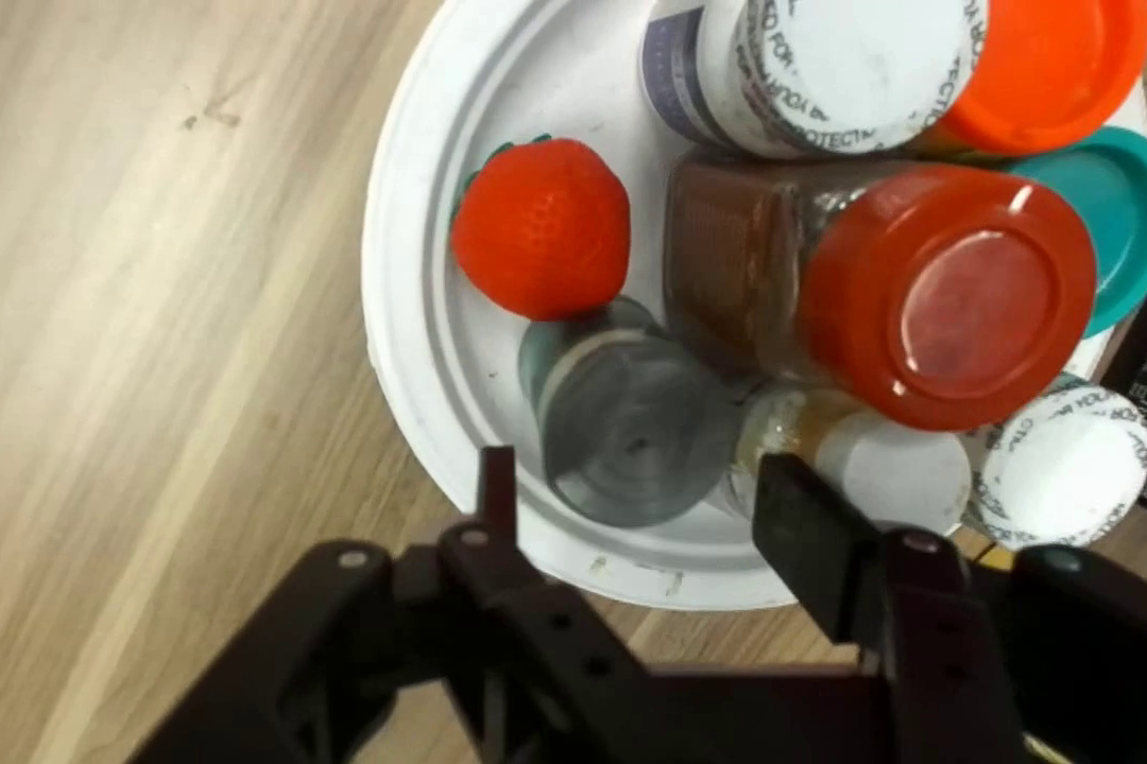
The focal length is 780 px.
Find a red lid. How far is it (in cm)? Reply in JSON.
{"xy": [946, 298], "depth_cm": 12.4}
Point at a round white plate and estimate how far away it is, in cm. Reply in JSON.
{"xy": [521, 70], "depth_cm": 20.2}
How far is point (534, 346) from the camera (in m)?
0.211
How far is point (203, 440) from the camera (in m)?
0.239
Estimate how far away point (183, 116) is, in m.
0.209
